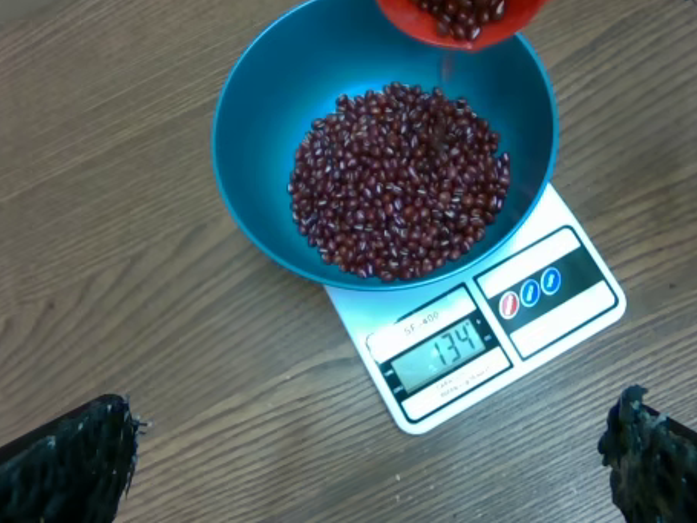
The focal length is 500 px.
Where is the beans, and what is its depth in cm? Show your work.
Location: (399, 178)
Opposite edges: (319, 254), (472, 110)
Span in the image = √((472 - 319)² + (254 - 110)²) = 210 px
Real span ≈ 12.3 cm
Depth = focal length · real span / span in the image = 500 · 12.3 / 210 = 29.3 cm
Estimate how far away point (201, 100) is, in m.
0.380
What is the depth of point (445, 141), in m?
0.286
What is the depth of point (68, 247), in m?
0.351
